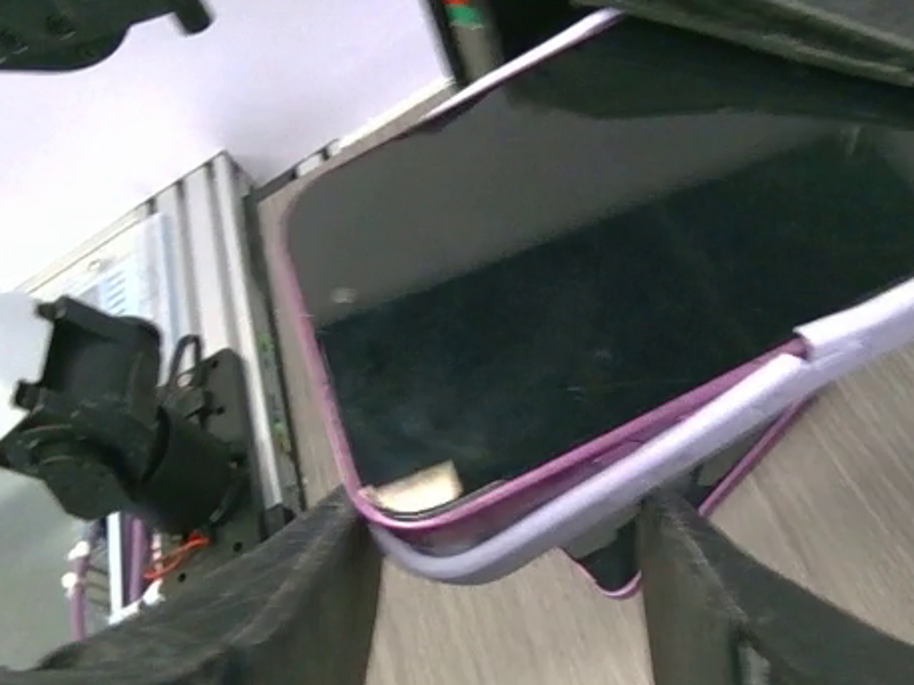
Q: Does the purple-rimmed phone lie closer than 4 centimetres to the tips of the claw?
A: No.
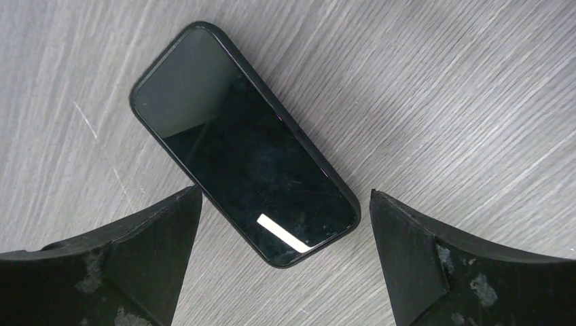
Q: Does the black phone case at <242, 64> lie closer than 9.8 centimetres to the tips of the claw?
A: Yes.
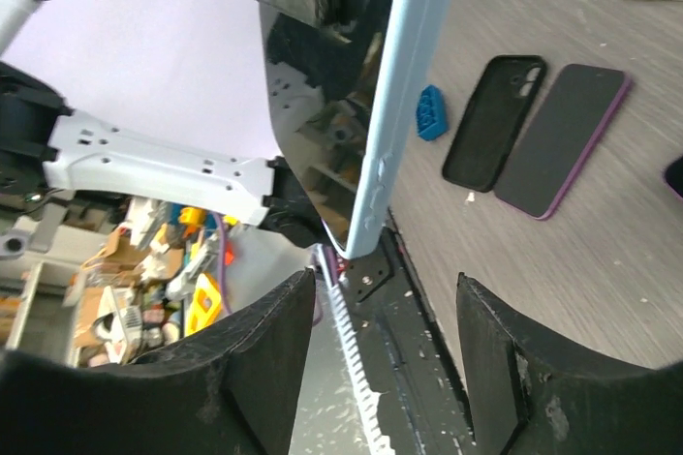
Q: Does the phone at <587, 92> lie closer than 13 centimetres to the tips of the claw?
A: No.
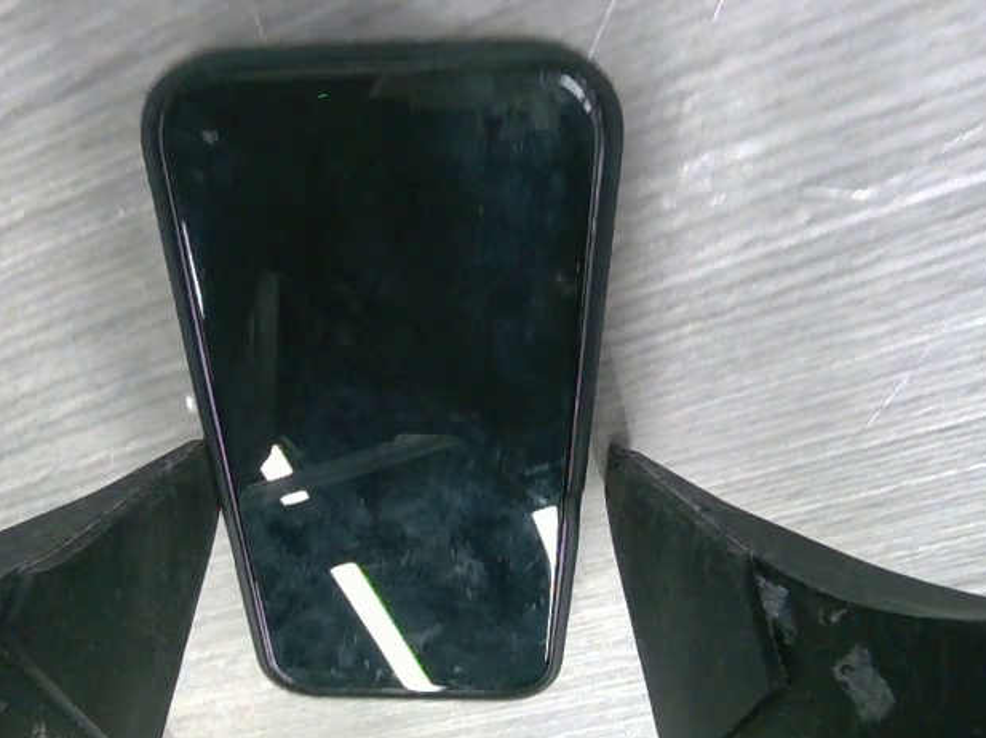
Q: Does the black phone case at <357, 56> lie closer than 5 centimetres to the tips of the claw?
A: No.
